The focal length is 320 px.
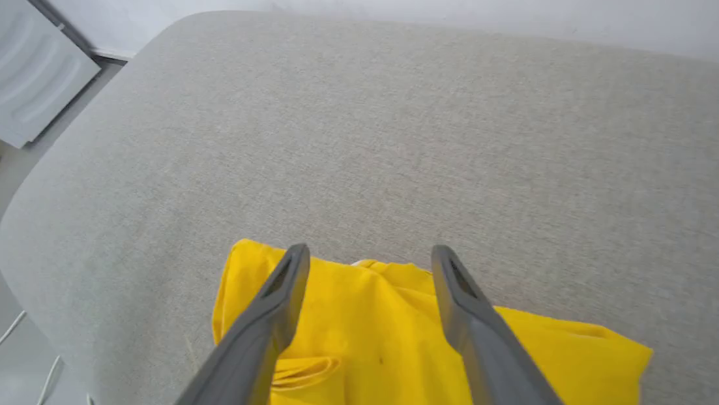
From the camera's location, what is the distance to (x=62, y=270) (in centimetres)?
33.7

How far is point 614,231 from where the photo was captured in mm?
186

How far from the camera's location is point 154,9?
1.004 metres

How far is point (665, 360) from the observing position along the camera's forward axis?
0.146m

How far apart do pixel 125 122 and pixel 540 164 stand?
48.5cm

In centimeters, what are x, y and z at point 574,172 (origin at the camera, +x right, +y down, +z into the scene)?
(14.7, -2.1, 21.6)

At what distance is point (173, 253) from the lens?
0.283 meters

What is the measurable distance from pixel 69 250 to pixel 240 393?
0.410 meters

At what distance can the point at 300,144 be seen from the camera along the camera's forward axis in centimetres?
30.3

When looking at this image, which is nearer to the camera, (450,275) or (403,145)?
(450,275)

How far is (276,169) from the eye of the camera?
0.963 feet

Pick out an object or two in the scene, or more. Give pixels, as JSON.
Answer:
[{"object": "yellow garment", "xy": [373, 370]}, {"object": "pale cabinet", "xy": [8, 64]}]

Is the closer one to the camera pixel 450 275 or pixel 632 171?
pixel 450 275

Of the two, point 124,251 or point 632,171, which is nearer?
point 632,171

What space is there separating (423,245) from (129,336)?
258 mm

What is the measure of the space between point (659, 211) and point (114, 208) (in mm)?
472

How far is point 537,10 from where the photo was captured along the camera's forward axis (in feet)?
1.388

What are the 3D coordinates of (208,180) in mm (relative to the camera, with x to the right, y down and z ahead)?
(-142, -20, 312)
